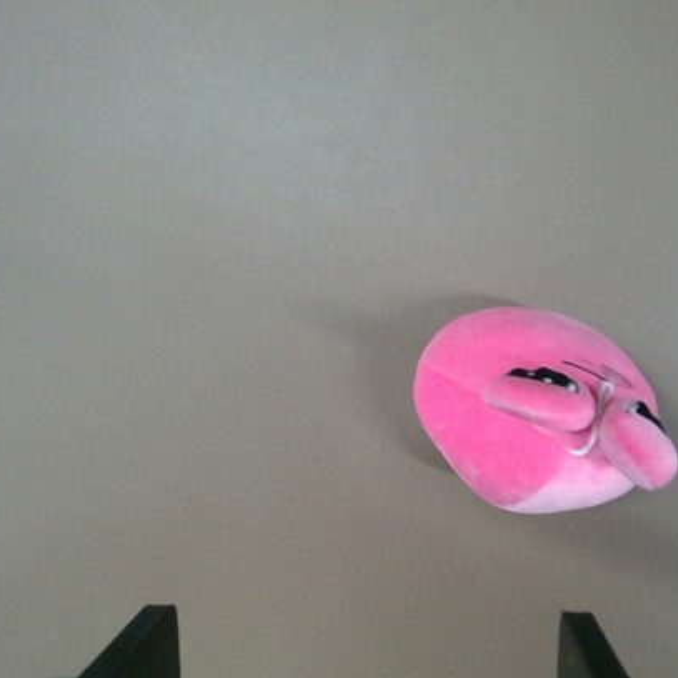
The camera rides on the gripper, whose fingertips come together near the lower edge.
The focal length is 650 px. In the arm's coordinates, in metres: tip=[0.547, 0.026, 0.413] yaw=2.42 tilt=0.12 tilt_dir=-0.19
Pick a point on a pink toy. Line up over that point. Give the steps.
Pink toy: at (540, 408)
Going straight down, the gripper lands at: (439, 430)
Offset right in the picture ≈ 0.062 m
Offset up in the picture ≈ 0.029 m
Picture right, in the arm's axes = (cos(yaw), sin(yaw)) = (cos(2.42), sin(2.42)) = (-0.751, 0.661)
Picture up, in the arm's axes = (-sin(yaw), cos(yaw)) = (-0.661, -0.751)
Move = offset right × picture right + offset up × picture up = 0.062 × (-0.751, 0.661) + 0.029 × (-0.661, -0.751) = (-0.066, 0.019) m
New position = tip + move = (0.547, 0.026) + (-0.066, 0.019) = (0.481, 0.045) m
Length of the move = √((-0.066)² + 0.019²) = 0.069 m
Lined up to begin with (within 0.02 m)? 0.069 ≥ 0.02, so no
